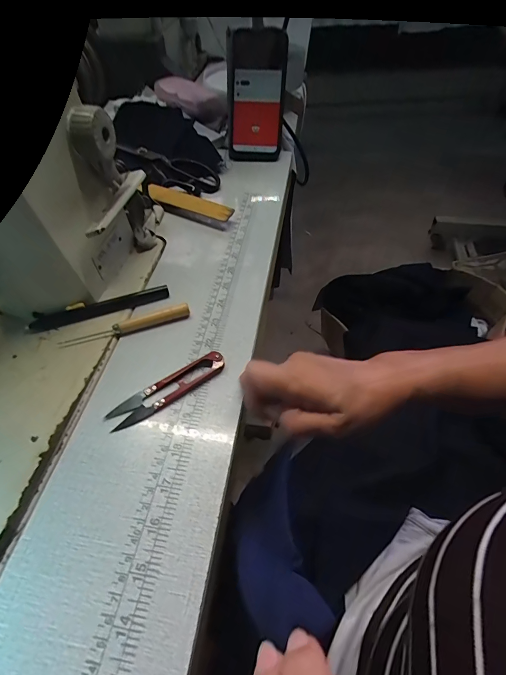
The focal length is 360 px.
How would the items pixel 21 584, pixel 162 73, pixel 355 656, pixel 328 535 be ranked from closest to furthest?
pixel 21 584 → pixel 355 656 → pixel 328 535 → pixel 162 73

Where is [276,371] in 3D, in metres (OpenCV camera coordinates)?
(0.016, 0.024, 0.248)

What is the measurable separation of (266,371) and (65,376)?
0.179m

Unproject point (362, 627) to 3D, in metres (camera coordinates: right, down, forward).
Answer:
(0.099, 0.262, 0.323)

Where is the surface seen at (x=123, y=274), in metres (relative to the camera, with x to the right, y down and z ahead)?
(-0.143, -0.069, 0.393)

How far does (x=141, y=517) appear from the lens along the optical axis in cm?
23.5

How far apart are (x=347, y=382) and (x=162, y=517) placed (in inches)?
6.12

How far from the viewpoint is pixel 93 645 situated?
195mm

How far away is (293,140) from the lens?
0.580 m

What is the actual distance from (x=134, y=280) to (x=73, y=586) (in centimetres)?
27.2

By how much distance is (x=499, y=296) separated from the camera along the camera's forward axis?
92.5cm

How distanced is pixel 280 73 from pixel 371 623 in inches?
25.32

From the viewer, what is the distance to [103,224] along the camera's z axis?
313 mm

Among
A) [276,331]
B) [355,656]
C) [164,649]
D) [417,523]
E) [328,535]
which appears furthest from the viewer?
[276,331]

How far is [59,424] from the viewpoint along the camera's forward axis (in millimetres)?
279

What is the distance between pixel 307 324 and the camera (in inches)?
53.04

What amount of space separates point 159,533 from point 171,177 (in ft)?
1.425

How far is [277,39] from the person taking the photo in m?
0.477

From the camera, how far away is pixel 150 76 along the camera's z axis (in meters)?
0.695

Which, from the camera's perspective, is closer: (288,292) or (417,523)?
(417,523)

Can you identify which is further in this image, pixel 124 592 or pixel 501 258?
pixel 501 258

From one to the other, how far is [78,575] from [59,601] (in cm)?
1.4

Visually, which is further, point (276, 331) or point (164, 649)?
point (276, 331)
